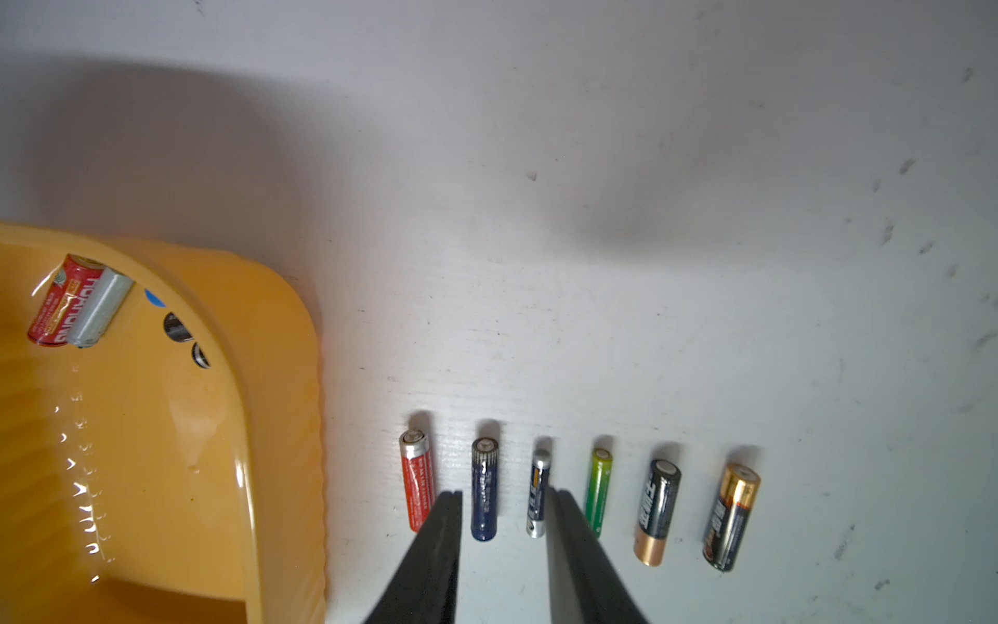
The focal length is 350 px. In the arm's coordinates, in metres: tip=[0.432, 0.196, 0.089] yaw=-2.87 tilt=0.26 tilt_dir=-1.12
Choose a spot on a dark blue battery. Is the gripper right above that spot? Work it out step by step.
Dark blue battery: pixel (486, 447)
Spot straight below the gripper: (507, 387)
Error right in the image: about -0.010 m
Error up in the image: about -0.025 m
Image right, in the arm's axes = (cos(yaw), sin(yaw)) = (cos(-2.87), sin(-2.87)) = (-0.963, -0.268)
Image up, in the arm's axes = (-sin(yaw), cos(yaw)) = (0.268, -0.963)
Move = error right * image right + error up * image up = -0.010 * (-0.963, -0.268) + (-0.025) * (0.268, -0.963) = (0.003, 0.027) m
Goal = tip + move = (0.432, 0.196) + (0.003, 0.027) = (0.435, 0.223) m
Length of the move = sqrt(0.003^2 + 0.027^2) = 0.027 m
Lined up (within 0.02 m)? 0.027 >= 0.02, so no
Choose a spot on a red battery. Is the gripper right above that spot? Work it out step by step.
Red battery: pixel (414, 443)
Spot straight below the gripper: (507, 387)
Error right in the image: about -0.044 m
Error up in the image: about -0.023 m
Image right, in the arm's axes = (cos(yaw), sin(yaw)) = (cos(-2.87), sin(-2.87)) = (-0.963, -0.268)
Image up, in the arm's axes = (-sin(yaw), cos(yaw)) = (0.268, -0.963)
Move = error right * image right + error up * image up = -0.044 * (-0.963, -0.268) + (-0.023) * (0.268, -0.963) = (0.036, 0.034) m
Goal = tip + move = (0.432, 0.196) + (0.036, 0.034) = (0.468, 0.230) m
Length of the move = sqrt(0.036^2 + 0.034^2) = 0.050 m
Lined up (within 0.02 m)? 0.050 >= 0.02, so no
